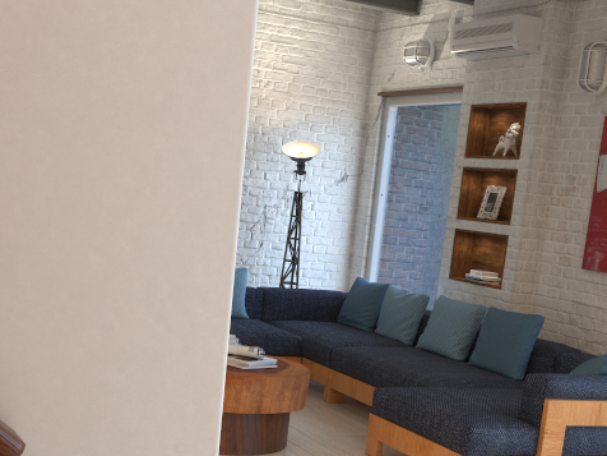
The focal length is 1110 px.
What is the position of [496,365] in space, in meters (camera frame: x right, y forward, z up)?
(1.20, 6.88, -0.85)

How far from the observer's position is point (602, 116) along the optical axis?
285 inches

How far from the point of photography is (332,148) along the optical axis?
1004 centimetres

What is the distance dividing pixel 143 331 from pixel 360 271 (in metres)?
8.46

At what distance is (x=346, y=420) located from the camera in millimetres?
7076

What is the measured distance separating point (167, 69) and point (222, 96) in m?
0.09

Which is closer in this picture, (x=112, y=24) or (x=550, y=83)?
(x=112, y=24)

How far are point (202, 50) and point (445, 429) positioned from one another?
4.10 metres

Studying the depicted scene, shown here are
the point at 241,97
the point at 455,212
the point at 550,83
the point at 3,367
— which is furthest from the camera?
the point at 455,212

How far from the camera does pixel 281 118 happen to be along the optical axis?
387 inches

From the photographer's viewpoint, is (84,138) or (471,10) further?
(471,10)

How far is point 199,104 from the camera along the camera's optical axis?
63.2 inches

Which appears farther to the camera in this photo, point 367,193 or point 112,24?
point 367,193

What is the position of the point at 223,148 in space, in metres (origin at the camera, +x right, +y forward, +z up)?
(-0.11, 1.63, 0.11)

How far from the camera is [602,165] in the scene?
7136mm

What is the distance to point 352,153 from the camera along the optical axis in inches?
399

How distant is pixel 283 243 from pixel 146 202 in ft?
27.3

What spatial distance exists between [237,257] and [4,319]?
27.0 ft

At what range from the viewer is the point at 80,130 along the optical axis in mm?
1539

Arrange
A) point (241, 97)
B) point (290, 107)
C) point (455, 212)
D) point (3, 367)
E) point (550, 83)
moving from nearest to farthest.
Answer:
point (3, 367)
point (241, 97)
point (550, 83)
point (455, 212)
point (290, 107)

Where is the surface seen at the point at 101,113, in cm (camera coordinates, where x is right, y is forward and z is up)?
(-27, 155, 15)

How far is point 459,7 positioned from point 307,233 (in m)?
2.32

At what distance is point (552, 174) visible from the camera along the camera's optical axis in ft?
25.1
